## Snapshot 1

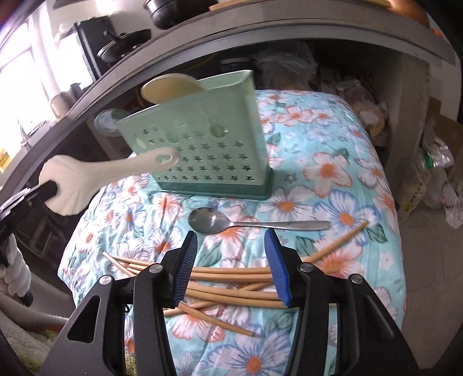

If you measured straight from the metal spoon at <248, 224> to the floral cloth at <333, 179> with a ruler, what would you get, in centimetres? 12.9
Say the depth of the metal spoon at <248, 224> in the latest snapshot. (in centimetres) 21.6
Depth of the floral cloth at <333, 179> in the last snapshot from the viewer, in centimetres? 21.2
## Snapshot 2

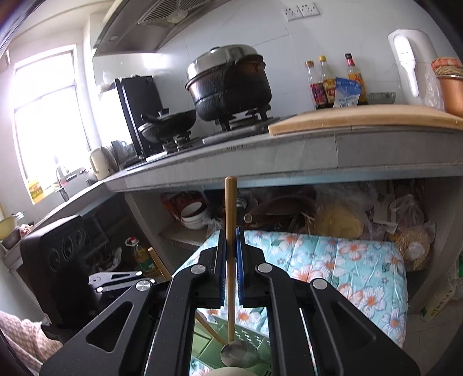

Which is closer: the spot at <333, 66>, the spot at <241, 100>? spot at <241, 100>
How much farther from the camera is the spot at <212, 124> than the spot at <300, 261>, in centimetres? 67.6
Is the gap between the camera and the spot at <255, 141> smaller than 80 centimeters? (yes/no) Yes.
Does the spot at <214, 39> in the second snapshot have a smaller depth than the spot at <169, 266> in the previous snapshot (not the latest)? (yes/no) No.
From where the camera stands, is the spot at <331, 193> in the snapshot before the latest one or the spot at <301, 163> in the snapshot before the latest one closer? spot at <331, 193> in the snapshot before the latest one
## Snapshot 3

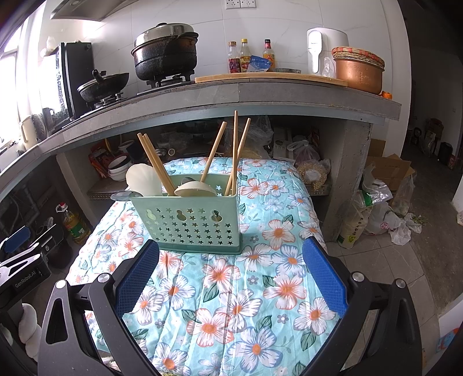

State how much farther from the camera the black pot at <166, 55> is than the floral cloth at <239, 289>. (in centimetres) 22.0
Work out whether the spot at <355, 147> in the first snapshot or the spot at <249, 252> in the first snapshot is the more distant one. spot at <355, 147> in the first snapshot
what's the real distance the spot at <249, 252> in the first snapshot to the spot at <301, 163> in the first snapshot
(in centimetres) 15.1
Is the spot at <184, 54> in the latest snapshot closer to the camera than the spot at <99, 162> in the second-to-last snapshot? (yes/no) Yes.
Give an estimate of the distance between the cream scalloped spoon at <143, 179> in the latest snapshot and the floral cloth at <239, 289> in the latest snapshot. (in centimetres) 25.2
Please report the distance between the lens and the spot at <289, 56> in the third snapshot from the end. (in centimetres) 40.4
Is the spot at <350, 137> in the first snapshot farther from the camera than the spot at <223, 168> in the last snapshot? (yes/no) No.
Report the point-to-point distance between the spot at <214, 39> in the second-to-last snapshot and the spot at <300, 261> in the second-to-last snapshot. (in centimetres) 110.2
